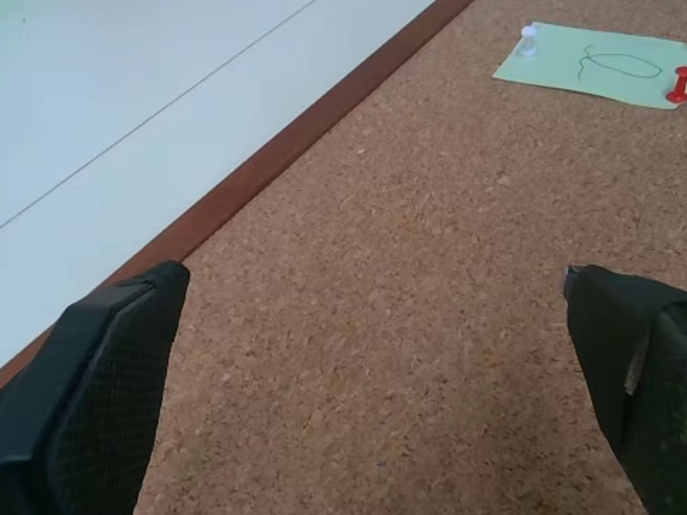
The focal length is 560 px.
Operator: So is the surface at (349,232) further from the camera than 30 cm, would you say? True or false?
Robot: False.
Operator: Quick one: the surface at (126,207) or the surface at (381,31), which is farther out from the camera?
Robot: surface at (381,31)
Operator: Give the depth of the surface at (445,0) relative to the camera. Use centimeters. Leave out the unit.
Robot: 30.4
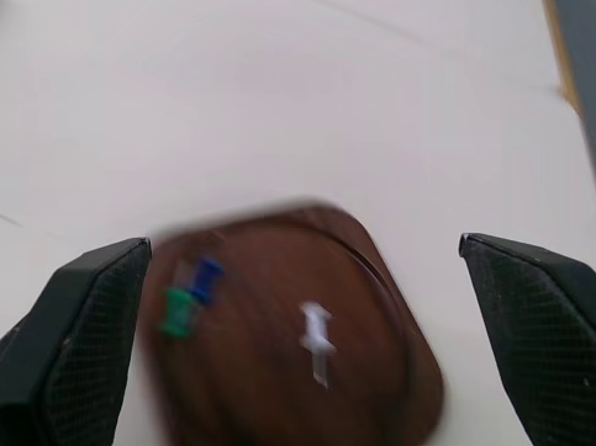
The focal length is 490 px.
Operator: So is the surface at (315,233) further from the camera than 30 cm, would you say? True or false?
Robot: False.
Operator: Quick one: the surface at (272,309) or the surface at (83,309), which is farther out from the camera?
Robot: surface at (272,309)
Operator: Give the depth of the surface at (420,413) relative to the camera. Use centimeters. Leave out the unit.
Robot: 16.2
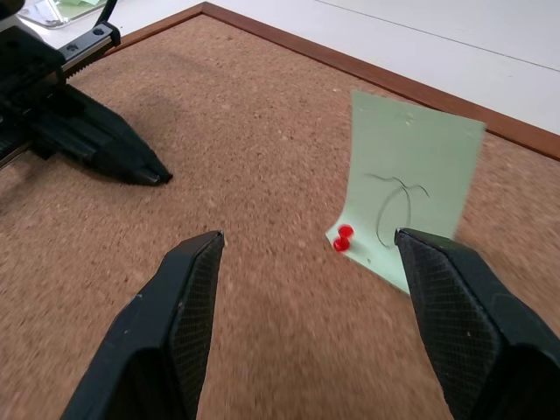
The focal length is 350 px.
Operator: So is the surface at (534,136) further from the camera than 13 cm, would you say? True or false?
Robot: True.
Operator: Quick one: the surface at (188,290) or the surface at (482,39), which is farther out from the camera?
Robot: surface at (482,39)
Operator: Give the depth of the surface at (409,111) relative to the camera. Use centimeters. Leave out the unit.
Robot: 12.9
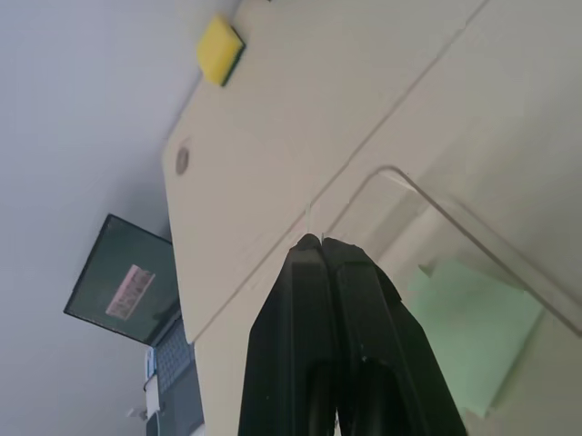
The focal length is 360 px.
Operator: So is the surface at (288,213) further from the camera than 20 cm, would you say? True or false?
Robot: True.
Operator: Quick one: the surface at (503,403) or the surface at (483,16), which is farther out from the camera?
Robot: surface at (483,16)
Operator: Give the depth of the surface at (285,282) relative to the camera. Use centimeters. Leave out the unit.
Robot: 7.3
